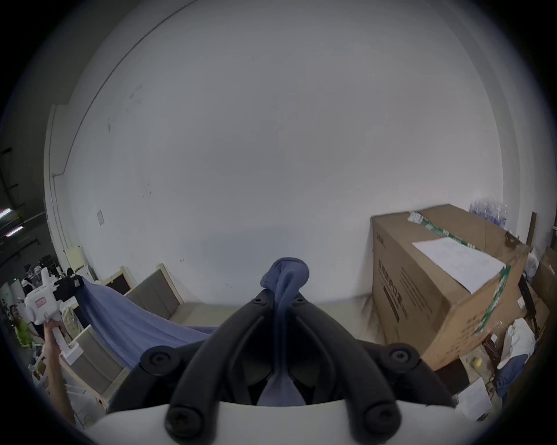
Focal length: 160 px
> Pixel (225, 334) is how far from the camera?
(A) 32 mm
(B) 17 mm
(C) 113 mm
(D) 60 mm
(D)
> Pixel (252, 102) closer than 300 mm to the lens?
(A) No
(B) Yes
(A)
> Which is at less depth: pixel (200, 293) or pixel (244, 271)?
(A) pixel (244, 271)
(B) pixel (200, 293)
(A)
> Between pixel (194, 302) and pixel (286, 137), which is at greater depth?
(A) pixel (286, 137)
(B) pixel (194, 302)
(B)
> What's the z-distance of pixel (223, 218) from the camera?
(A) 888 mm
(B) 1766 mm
(A)
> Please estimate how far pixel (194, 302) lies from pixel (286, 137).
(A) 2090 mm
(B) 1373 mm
(B)
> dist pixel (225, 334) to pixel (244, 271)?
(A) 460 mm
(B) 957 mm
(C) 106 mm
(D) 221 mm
(B)
